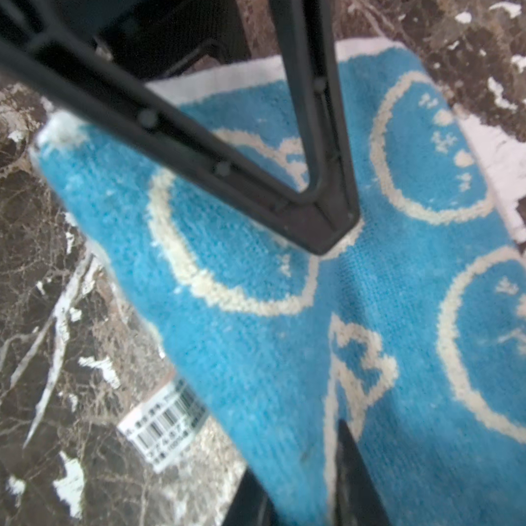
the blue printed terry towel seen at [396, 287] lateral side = Right.
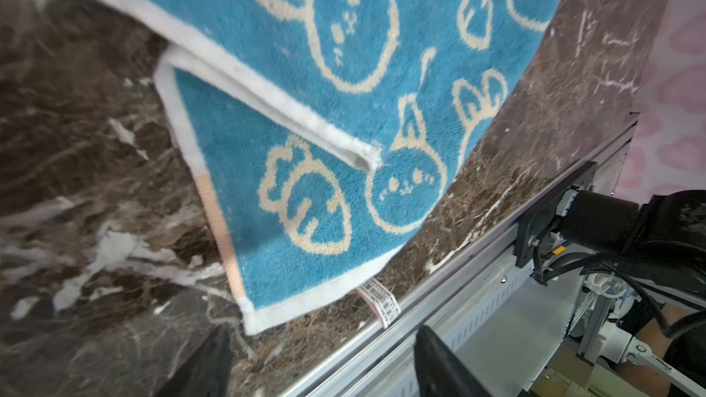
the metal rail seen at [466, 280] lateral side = Right.
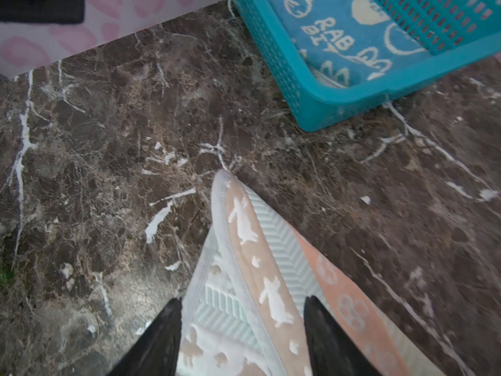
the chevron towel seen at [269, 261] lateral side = Right.
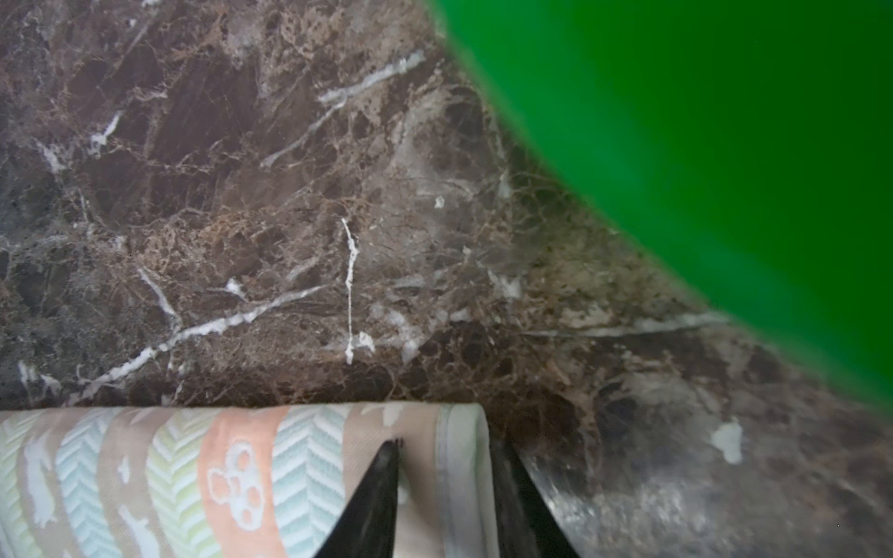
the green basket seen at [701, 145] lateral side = Right.
